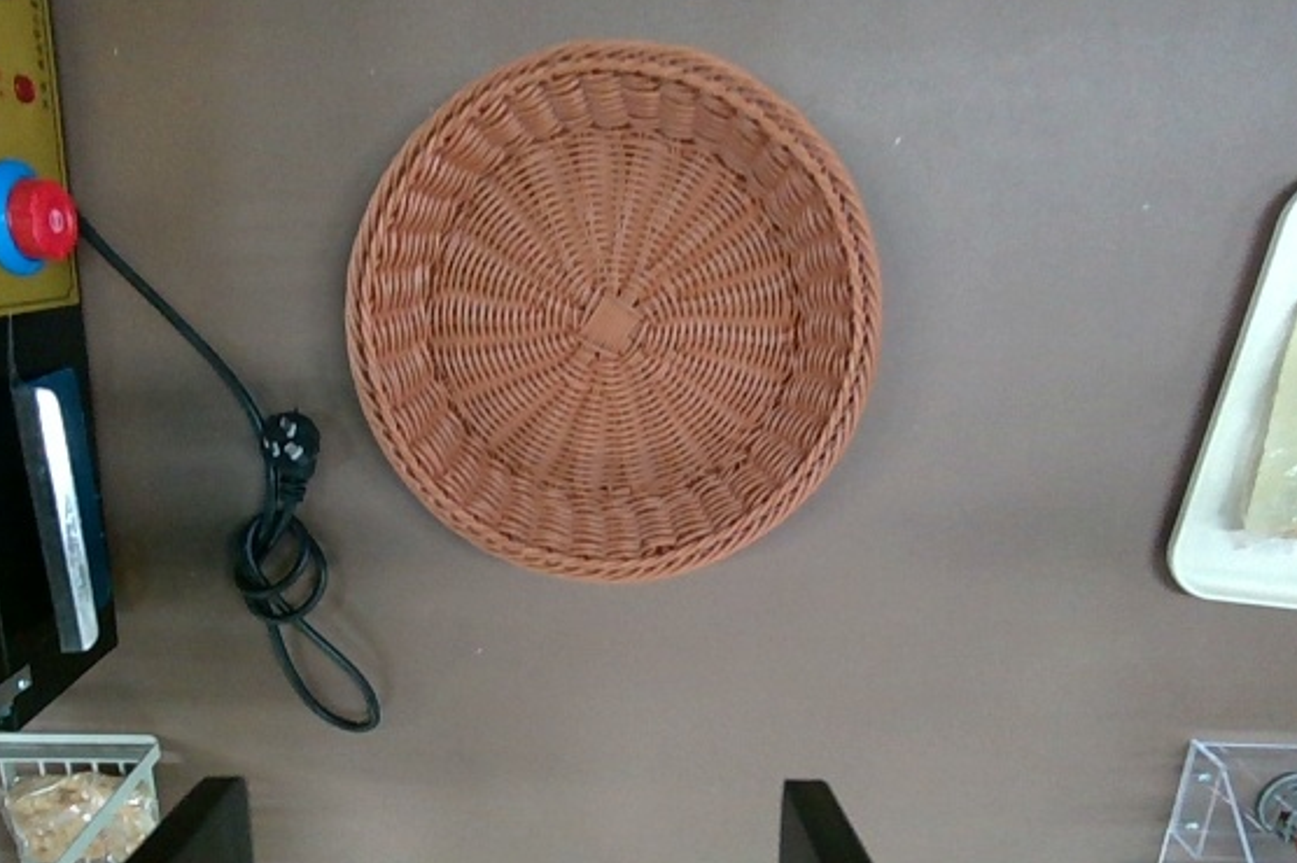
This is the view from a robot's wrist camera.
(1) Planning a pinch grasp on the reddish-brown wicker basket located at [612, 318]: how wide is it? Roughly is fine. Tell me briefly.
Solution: Around 0.29 m, I'd say.
